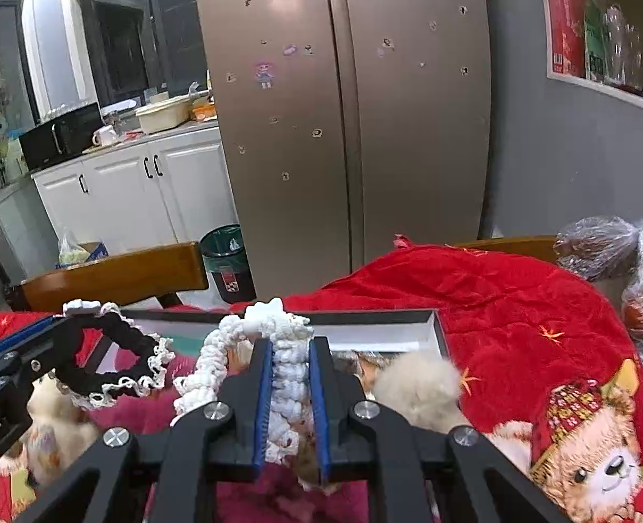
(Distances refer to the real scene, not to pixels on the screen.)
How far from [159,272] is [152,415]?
332mm

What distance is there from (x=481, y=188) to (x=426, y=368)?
3.526 ft

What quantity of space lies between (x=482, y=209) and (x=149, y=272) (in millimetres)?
1191

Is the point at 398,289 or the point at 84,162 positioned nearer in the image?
the point at 398,289

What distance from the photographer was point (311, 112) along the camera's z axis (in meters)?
0.925

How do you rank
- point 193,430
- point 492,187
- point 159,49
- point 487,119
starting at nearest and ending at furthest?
point 193,430
point 487,119
point 492,187
point 159,49

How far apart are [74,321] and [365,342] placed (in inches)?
8.94

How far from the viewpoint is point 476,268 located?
33.1 centimetres

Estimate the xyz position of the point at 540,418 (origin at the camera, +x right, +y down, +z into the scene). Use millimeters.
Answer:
(180, 124, 197)

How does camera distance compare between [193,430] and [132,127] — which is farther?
[132,127]

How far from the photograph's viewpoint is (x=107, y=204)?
1.481m

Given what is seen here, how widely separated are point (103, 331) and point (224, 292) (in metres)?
1.384

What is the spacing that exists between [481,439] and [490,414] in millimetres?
193

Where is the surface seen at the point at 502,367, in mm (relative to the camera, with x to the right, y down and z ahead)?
(162, 92, 247)

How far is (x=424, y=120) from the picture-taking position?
934 millimetres

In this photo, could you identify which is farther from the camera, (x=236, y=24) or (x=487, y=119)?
(x=487, y=119)

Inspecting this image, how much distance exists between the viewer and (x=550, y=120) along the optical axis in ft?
2.249

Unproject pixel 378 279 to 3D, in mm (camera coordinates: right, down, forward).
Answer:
(62, 19, 350)

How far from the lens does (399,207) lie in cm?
110.9

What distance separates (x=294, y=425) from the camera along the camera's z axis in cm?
10.9

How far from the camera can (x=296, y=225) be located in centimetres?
115.5

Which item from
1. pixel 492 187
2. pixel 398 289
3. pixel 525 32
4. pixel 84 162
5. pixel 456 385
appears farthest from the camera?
pixel 84 162

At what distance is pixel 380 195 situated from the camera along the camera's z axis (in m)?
1.084
